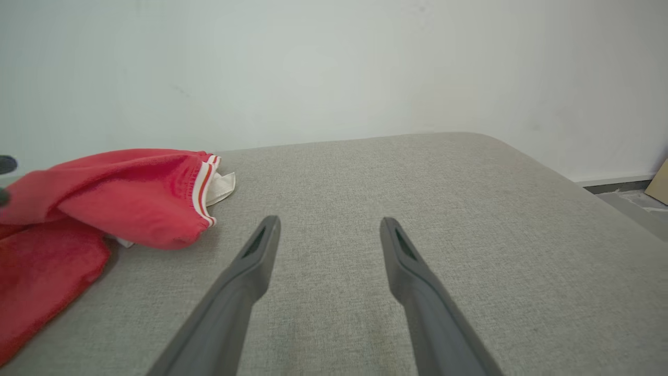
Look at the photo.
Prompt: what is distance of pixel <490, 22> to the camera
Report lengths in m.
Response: Its depth is about 0.536 m.

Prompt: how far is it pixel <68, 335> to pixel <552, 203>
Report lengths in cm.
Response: It comes to 42.1 cm.

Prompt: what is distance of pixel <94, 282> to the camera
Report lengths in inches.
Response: Roughly 7.5 in.

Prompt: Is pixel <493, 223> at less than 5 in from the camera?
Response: No.

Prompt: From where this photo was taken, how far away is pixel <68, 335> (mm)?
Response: It's 160 mm away.

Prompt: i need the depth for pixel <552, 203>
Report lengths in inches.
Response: Maybe 10.1 in.

